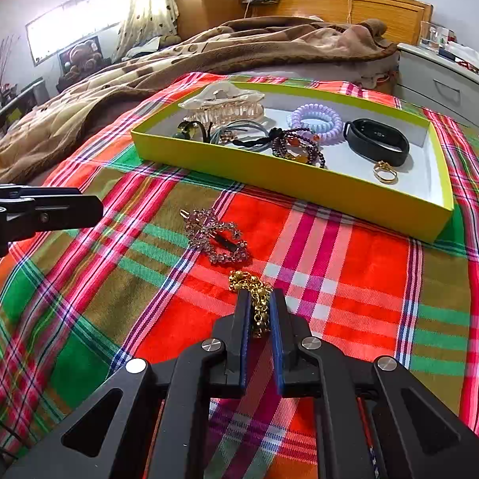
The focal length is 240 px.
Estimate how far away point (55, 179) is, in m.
0.224
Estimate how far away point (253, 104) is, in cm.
22.2
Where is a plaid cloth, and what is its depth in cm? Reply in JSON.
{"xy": [56, 313], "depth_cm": 12.1}
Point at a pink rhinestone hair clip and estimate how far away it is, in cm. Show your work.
Location: (203, 228)
Opposite edges: (189, 241), (238, 228)
Apparent span = sqrt((238 - 189)**2 + (241 - 228)**2) = 51 px
Physical span ~ 3.2 cm
Distance from the camera = focal length * physical span / apparent span = 240 * 3.2 / 51 = 15.1 cm
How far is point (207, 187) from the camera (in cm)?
18.1
